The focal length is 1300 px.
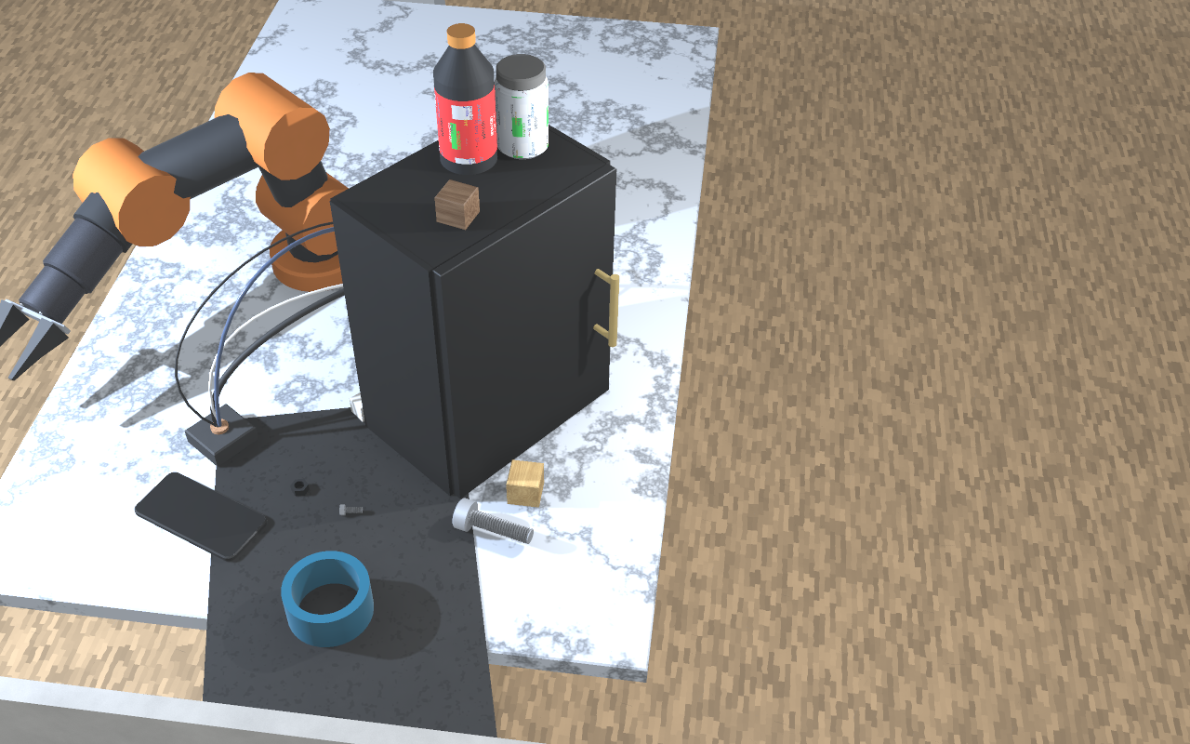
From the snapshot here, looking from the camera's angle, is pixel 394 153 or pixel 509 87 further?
pixel 394 153

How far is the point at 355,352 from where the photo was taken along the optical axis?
1.605m

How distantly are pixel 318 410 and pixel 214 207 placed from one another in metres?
0.481

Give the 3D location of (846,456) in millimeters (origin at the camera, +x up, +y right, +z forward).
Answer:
(-170, 507, 2629)

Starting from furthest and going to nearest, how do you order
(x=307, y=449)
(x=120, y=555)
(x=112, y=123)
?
(x=112, y=123) > (x=307, y=449) > (x=120, y=555)

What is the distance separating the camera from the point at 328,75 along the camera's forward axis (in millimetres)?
2286

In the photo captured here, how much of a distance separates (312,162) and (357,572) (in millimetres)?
579

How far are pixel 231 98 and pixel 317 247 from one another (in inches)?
9.43

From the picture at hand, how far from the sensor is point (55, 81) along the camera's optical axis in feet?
11.555

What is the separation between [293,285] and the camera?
6.173ft

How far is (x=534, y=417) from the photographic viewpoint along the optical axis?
164.8 cm

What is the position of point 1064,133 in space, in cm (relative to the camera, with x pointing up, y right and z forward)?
(62.8, 123.7, 343.4)

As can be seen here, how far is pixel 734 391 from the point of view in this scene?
9.019 feet

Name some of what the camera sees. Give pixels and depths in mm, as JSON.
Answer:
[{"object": "bolt", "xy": [487, 522], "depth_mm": 1565}]

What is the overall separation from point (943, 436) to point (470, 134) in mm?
1545

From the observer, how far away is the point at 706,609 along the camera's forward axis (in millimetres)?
2364

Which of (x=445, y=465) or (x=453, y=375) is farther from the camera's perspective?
(x=445, y=465)

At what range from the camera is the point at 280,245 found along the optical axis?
1906 mm
